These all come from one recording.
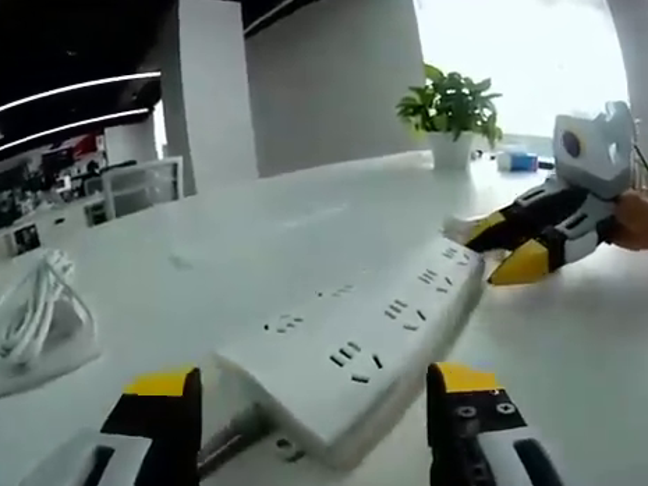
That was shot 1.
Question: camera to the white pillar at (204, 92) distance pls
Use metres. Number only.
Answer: 2.278

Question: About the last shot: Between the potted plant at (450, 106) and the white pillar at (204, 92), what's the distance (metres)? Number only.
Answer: 2.300

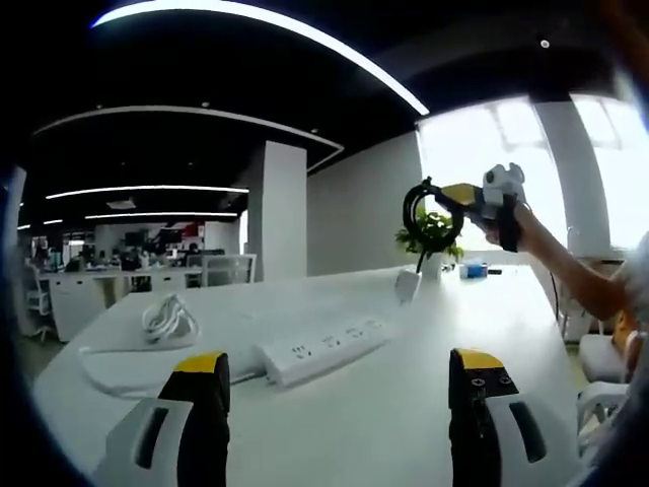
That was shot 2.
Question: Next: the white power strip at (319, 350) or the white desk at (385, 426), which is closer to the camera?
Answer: white desk

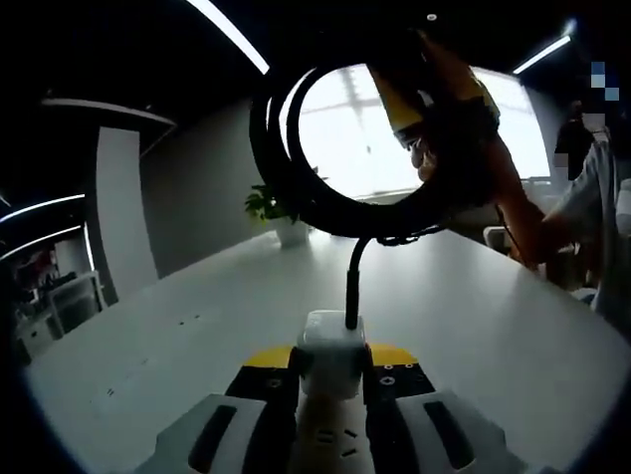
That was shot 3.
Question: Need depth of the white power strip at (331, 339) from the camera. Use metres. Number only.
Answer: 0.097

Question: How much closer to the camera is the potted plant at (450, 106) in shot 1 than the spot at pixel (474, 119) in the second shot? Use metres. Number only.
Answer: 0.964

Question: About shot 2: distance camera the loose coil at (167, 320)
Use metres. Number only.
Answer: 0.291

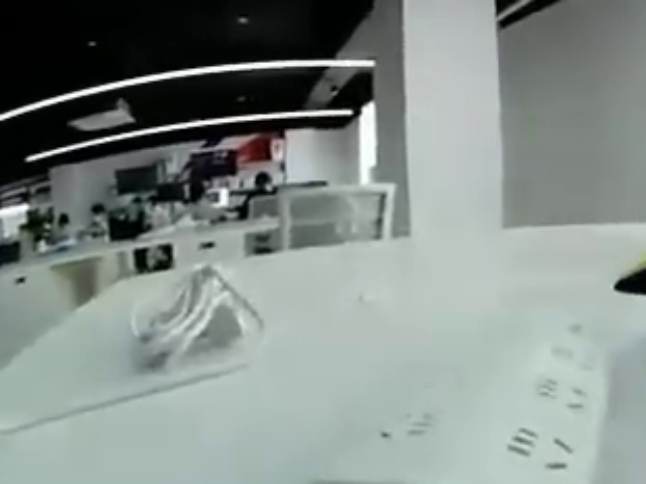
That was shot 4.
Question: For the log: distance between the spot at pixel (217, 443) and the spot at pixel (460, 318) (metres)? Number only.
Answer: 0.245

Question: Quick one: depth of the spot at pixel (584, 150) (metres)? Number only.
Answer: 2.737

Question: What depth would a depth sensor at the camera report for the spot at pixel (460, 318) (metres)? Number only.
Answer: 0.372

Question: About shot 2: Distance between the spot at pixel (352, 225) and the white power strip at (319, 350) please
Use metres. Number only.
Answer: 3.104

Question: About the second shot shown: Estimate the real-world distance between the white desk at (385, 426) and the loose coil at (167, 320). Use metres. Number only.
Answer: 0.381

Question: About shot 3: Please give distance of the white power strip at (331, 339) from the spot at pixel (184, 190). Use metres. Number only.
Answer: 3.111

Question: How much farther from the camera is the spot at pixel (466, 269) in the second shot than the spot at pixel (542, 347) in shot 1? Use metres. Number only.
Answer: 0.792

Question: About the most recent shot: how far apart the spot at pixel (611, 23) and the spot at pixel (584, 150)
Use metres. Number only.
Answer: 0.996

